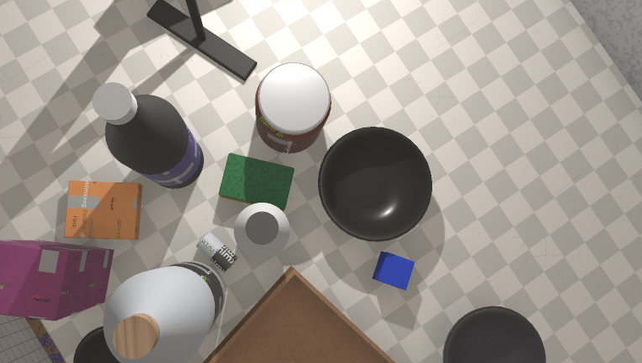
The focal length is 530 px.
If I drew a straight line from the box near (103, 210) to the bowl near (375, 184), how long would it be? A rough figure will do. The estimated distance from the bowl near (375, 184) to the box near (103, 210) is 354 millimetres.
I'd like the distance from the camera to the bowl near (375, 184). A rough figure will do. The range from the camera to the bowl near (375, 184) is 726 millimetres.
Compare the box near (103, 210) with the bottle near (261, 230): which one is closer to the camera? Checking the box near (103, 210) against the bottle near (261, 230), the one with less depth is the bottle.
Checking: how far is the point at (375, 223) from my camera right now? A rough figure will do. The photo places the point at (375, 223) at a depth of 711 millimetres.
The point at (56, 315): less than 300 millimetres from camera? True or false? false
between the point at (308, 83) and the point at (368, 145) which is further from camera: Depth comparison of the point at (308, 83) and the point at (368, 145): the farther is the point at (368, 145).
